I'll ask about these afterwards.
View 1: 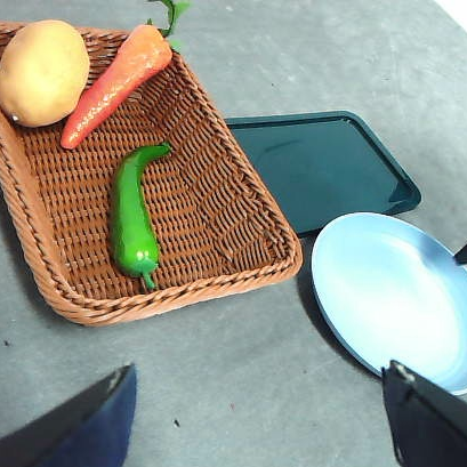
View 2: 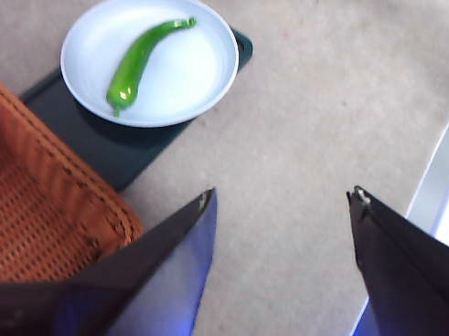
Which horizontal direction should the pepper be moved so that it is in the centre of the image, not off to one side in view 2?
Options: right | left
right
